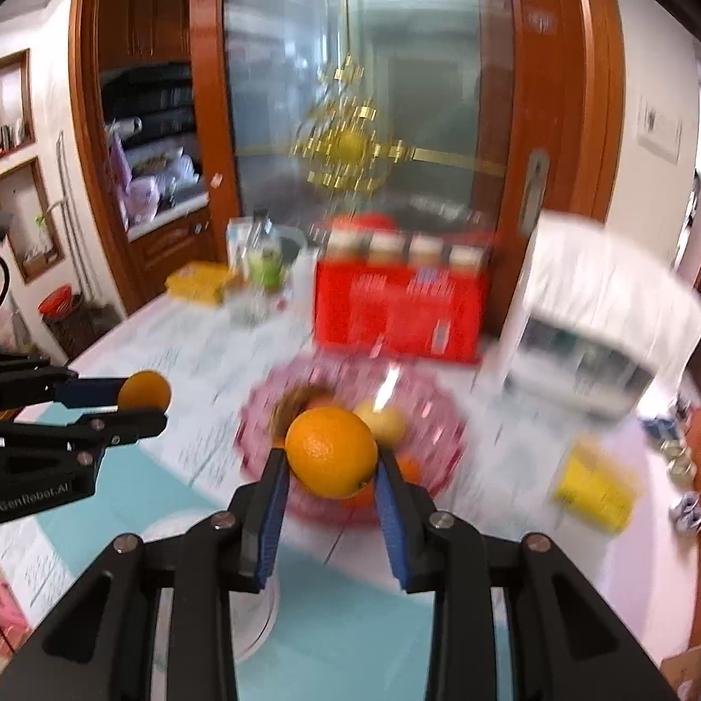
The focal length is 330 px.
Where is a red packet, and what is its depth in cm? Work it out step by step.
Pixel: (426, 313)
Opposite edges: (315, 301), (482, 317)
Size in the image = sqrt((482 - 315)^2 + (317 - 301)^2) = 168 px
Real size: about 28.2 cm
Distance = focal length * real size / size in the image = 330 * 28.2 / 168 = 55.4 cm
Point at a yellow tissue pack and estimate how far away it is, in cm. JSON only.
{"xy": [199, 283], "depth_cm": 71.5}
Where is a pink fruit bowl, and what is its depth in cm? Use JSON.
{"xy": [432, 439], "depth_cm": 40.4}
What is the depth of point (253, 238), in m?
0.663
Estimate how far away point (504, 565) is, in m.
0.063
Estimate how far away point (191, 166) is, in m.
1.520
